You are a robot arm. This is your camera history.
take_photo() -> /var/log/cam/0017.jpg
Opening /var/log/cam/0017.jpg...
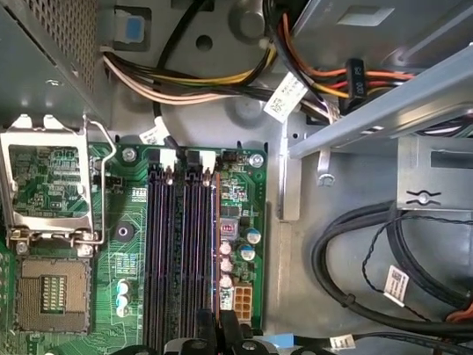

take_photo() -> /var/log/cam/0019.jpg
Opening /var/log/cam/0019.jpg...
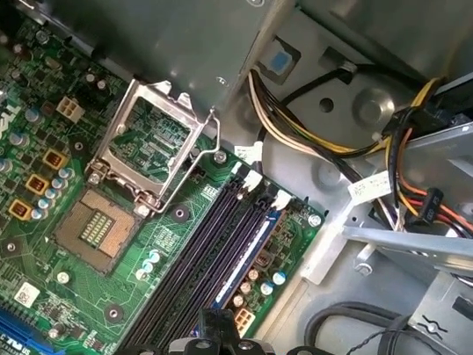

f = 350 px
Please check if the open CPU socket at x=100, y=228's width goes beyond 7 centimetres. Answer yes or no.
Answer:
No
